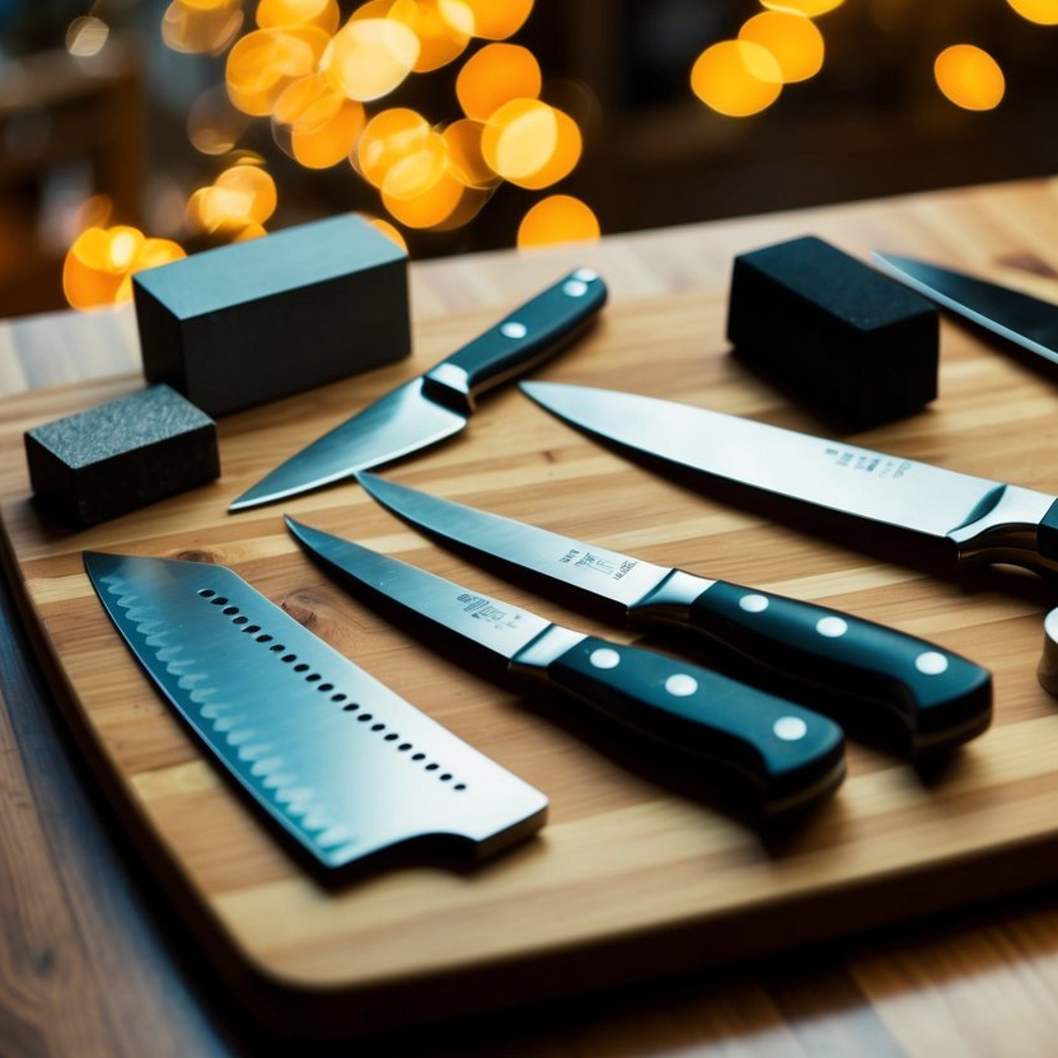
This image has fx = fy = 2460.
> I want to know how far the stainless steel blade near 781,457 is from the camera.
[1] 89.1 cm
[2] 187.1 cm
[1]
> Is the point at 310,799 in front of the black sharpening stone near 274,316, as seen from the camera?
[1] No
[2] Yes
[2]
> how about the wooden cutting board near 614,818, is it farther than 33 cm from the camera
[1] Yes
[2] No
[1]
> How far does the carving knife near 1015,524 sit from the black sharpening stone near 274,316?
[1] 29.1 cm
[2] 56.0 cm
[1]
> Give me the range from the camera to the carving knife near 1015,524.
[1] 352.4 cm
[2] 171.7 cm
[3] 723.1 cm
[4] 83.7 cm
[4]
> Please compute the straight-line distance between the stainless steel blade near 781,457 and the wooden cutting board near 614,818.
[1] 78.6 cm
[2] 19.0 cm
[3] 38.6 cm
[2]
